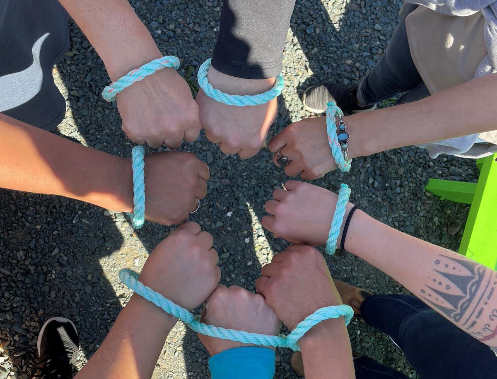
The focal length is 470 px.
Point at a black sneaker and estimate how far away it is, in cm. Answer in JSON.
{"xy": [331, 94], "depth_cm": 134.0}
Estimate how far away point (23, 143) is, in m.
0.805
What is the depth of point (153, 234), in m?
1.266
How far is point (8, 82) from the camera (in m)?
0.902
